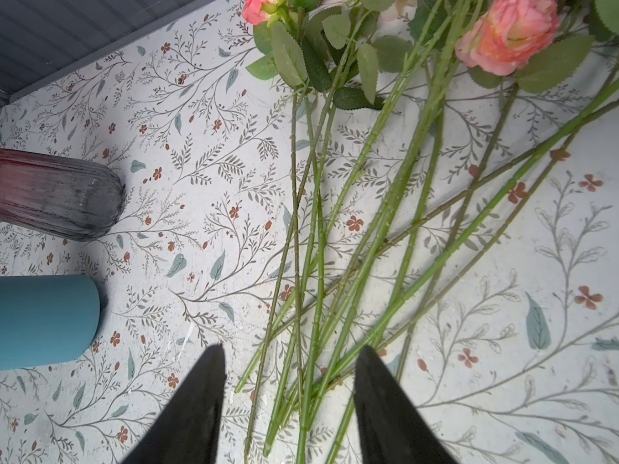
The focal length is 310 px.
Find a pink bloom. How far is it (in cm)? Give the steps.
Pixel: (513, 30)
Edges: (489, 10), (541, 50)
Apparent size = sqrt((541 - 489)^2 + (50 - 10)^2) = 66 px
True size ≈ 4.9 cm
Depth = focal length * true size / apparent size = 310 * 4.9 / 66 = 23.0 cm
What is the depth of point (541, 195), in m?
0.233
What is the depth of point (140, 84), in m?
0.476
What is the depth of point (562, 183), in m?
0.230
